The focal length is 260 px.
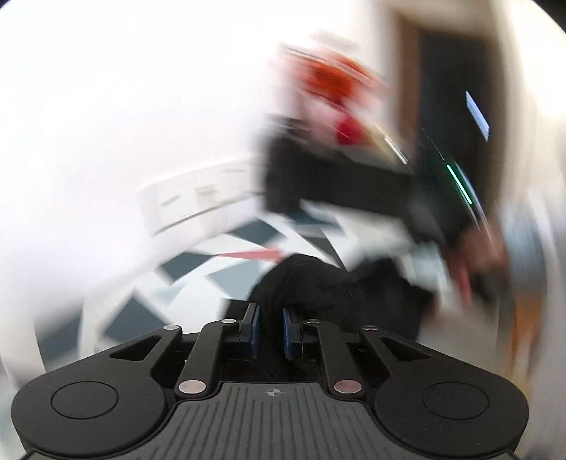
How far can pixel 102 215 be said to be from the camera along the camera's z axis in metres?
0.367

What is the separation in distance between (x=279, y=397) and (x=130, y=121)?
431 mm

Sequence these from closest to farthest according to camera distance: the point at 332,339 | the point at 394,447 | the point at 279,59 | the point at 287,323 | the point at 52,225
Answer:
1. the point at 394,447
2. the point at 332,339
3. the point at 287,323
4. the point at 52,225
5. the point at 279,59

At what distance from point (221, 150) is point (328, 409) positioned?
0.501m

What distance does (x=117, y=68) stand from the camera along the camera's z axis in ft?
0.932

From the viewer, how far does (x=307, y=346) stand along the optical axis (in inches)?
3.67

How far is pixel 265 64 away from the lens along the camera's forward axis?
1.529ft

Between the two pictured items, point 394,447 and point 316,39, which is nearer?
point 394,447

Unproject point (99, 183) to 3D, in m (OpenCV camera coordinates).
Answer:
(-0.271, -0.099, 0.344)

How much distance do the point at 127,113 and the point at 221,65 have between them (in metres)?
0.199

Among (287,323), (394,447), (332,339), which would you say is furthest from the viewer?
(287,323)

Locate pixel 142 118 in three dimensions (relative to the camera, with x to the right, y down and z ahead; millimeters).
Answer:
(-208, -204, 353)

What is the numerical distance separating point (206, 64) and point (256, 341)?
1.558 feet

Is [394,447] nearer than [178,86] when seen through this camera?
Yes

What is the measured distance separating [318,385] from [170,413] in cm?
3.7

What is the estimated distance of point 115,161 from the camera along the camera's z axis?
13.85 inches

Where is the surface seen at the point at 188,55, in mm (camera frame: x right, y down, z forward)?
(-143, -328, 353)

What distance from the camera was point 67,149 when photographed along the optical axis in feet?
0.931

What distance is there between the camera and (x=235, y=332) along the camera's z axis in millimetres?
100

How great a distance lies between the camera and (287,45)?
0.476 metres

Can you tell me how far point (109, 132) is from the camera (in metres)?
0.325

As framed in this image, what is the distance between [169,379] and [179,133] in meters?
0.436

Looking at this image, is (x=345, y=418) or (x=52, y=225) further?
(x=52, y=225)
